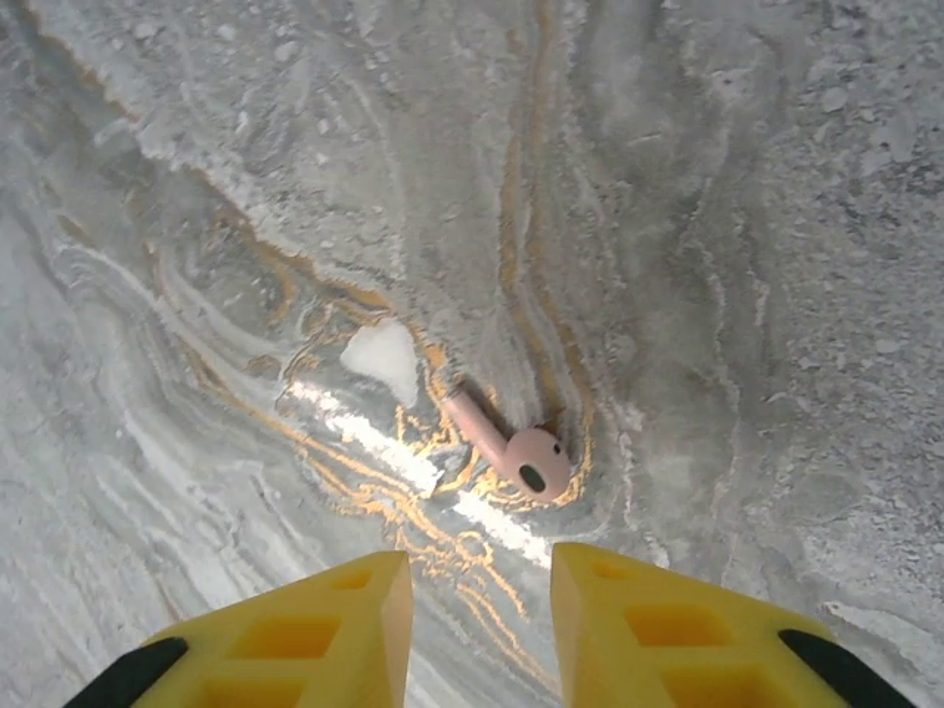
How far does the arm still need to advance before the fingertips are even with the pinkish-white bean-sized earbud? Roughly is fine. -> 0.03 meters
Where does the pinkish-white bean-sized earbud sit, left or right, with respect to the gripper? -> right
